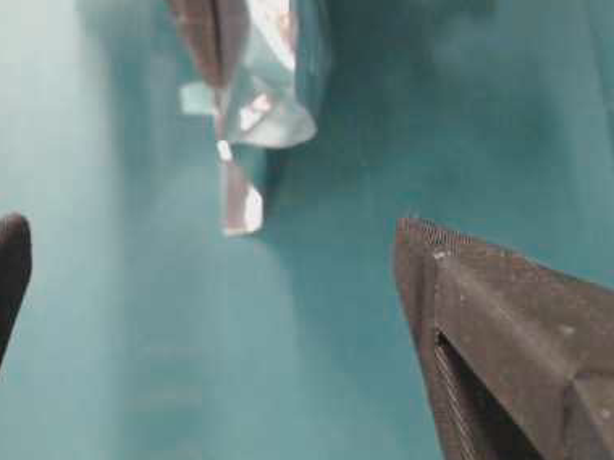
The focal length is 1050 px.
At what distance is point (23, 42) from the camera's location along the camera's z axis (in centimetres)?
38.8

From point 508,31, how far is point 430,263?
284 mm

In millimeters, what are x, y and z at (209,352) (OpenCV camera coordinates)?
(-34, 42, 360)

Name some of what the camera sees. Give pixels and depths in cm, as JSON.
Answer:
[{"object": "bag", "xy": [269, 15], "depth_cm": 25.7}]

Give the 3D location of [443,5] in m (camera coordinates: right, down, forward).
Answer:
(0.052, -0.085, 0.401)

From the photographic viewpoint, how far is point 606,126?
0.391 metres

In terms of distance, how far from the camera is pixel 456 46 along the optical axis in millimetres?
397

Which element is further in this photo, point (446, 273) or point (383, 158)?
point (383, 158)

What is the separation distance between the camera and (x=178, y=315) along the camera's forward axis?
36.3 cm

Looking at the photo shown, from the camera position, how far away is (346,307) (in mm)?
367

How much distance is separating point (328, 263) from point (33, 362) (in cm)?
10.8

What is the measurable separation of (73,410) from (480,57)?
0.196 m

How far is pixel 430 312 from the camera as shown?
13.5 centimetres

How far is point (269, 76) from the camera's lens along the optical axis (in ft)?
0.853

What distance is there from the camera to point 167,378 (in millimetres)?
357

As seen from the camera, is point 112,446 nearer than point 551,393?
No

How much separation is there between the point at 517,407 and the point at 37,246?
0.938ft

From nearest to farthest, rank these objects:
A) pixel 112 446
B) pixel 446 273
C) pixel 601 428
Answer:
pixel 601 428, pixel 446 273, pixel 112 446
